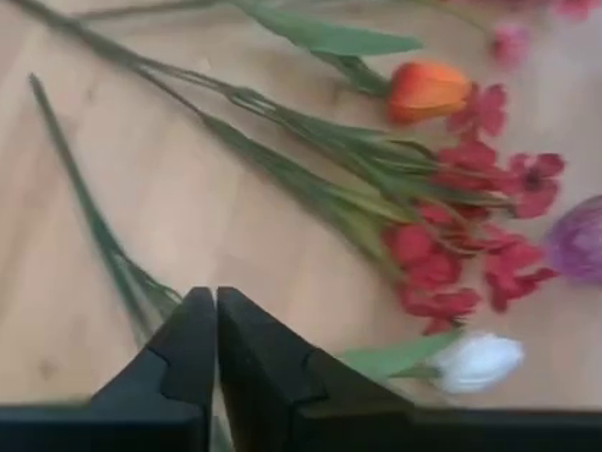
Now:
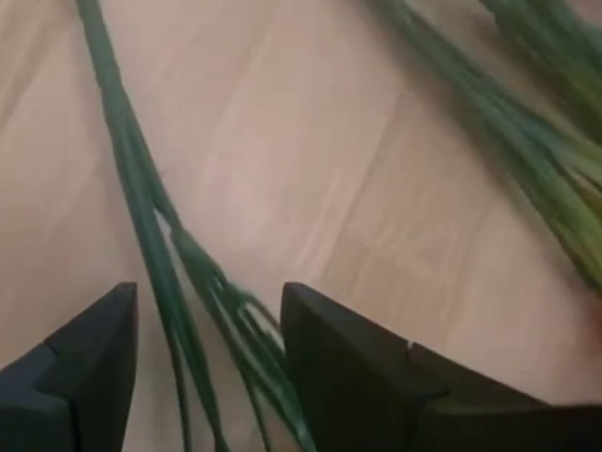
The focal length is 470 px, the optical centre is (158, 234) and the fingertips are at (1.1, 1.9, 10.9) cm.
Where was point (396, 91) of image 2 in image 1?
[239, 173]
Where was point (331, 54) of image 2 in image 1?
[199, 159]
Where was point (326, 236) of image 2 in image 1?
[211, 253]
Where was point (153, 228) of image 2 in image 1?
[116, 260]
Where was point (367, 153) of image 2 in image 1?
[228, 206]
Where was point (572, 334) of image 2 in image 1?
[373, 292]
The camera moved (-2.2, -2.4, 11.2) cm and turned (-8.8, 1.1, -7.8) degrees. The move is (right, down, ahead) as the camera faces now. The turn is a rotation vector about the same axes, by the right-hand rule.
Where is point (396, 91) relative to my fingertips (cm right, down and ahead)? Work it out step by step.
Same point in image 1: (239, 173)
Lens distortion: small
Without the rotation = (239, 173) rotated by (8.8, -1.1, 7.8) degrees = (245, 110)
Shift in x = 245 - 396 = -151 px
Pixels from centre = 245 - 158 = 87 px
Depth = (focal length × move right - pixels from centre × move ahead) / shift = (470 × (-2.2) - 87 × 11.2) / (-151) = (-1034 - 974.4) / (-151) = -2008.4 / (-151) = 13.3 cm
Right of the camera = (x - centre x) × depth / focal length = (396 - 158) × 13.3 / 470 = 6.7 cm
Down from the camera = (y - centre y) × depth / focal length = (91 - 234) × 13.3 / 470 = -4.0 cm
From the fingertips = (right, down, depth) - fingertips = (6.7, -4.0, 13.3) - (1.1, 1.9, 10.9) = (5.6, -5.9, 2.4) cm
Is that point where the fingertips would close? no
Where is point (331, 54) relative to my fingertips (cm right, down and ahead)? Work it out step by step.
Same point in image 1: (199, 159)
Lens distortion: small
Without the rotation = (199, 159) rotated by (8.8, -1.1, 7.8) degrees = (206, 89)
Shift in x = 206 - 331 = -125 px
Pixels from centre = 206 - 158 = 48 px
Depth = (focal length × move right - pixels from centre × move ahead) / shift = (470 × (-2.2) - 48 × 11.2) / (-125) = (-1034 - 537.6) / (-125) = -1571.6 / (-125) = 12.6 cm
Right of the camera = (x - centre x) × depth / focal length = (331 - 158) × 12.6 / 470 = 4.6 cm
Down from the camera = (y - centre y) × depth / focal length = (54 - 234) × 12.6 / 470 = -4.8 cm
From the fingertips = (right, down, depth) - fingertips = (4.6, -4.8, 12.6) - (1.1, 1.9, 10.9) = (3.5, -6.7, 1.7) cm
Is that point where the fingertips would close? no
